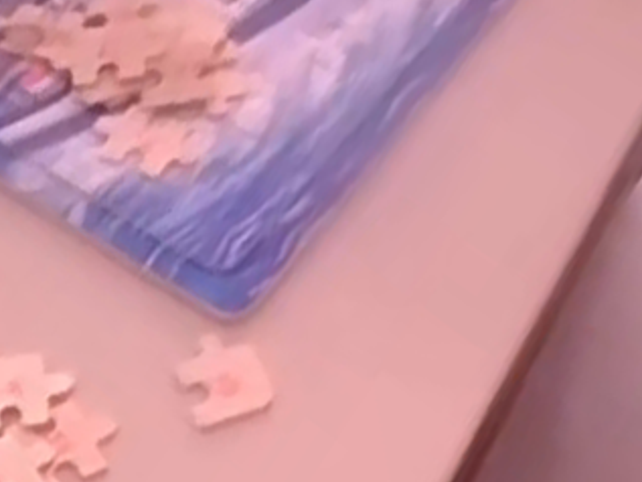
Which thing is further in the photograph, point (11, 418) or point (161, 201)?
point (161, 201)

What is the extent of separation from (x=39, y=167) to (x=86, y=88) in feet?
0.125

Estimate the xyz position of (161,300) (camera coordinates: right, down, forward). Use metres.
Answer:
(-0.054, 0.020, 0.499)

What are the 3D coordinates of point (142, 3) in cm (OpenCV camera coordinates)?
(-6.8, -9.1, 56.3)

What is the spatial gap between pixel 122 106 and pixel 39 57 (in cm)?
3.9

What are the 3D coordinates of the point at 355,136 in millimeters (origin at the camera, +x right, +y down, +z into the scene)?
(12, -38, 542)

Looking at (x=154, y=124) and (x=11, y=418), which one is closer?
(x=11, y=418)

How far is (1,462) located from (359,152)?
17.2cm

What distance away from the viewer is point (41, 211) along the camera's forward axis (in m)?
0.514

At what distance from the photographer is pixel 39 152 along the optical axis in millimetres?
525

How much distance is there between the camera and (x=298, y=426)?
477 millimetres

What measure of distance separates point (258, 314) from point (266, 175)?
0.189 ft

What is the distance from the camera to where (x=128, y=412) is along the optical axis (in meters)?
0.476

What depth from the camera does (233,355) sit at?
1.594ft

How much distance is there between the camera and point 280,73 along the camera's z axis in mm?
558

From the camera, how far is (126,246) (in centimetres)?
51.0

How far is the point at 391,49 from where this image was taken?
56.2 centimetres

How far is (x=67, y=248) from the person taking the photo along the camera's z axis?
0.506 meters

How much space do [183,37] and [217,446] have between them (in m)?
0.165

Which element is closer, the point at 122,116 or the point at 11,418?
the point at 11,418
